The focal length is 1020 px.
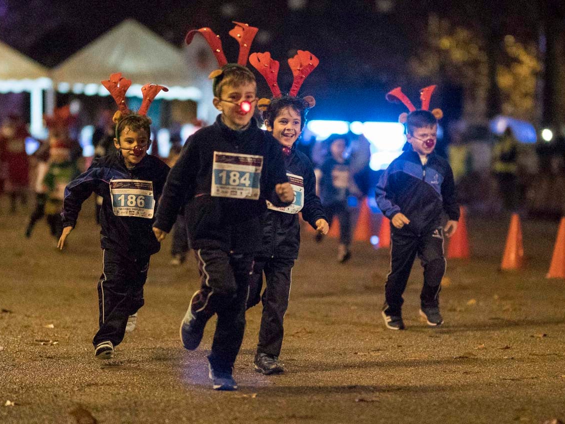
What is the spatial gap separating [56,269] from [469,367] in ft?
22.6

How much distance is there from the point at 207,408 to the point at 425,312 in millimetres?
3549

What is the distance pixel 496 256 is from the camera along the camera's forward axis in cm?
1489

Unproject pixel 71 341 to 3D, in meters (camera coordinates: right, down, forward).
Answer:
(-1.58, 0.97, 7.65)

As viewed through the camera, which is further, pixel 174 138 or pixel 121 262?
pixel 174 138

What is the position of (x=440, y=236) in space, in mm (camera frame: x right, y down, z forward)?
(1323, 209, 8538)

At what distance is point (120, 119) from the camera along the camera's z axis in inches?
282

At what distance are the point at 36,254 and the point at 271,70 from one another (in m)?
7.64

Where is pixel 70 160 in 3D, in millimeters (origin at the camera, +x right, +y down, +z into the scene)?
(-3051, -740, 14752)

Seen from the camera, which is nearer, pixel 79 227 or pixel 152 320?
pixel 152 320

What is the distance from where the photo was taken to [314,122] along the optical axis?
110ft

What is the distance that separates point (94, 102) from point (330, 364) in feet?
120

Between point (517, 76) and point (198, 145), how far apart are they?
49.4 m

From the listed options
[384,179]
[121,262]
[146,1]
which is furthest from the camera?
[146,1]

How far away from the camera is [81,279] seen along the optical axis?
11.5 m

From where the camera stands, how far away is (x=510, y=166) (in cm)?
2429

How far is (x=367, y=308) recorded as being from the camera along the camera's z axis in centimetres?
975

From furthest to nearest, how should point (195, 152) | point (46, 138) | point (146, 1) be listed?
1. point (146, 1)
2. point (46, 138)
3. point (195, 152)

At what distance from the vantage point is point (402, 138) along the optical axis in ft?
106

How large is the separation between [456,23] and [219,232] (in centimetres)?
4694

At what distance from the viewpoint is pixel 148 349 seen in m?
7.32

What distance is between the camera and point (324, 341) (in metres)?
7.82
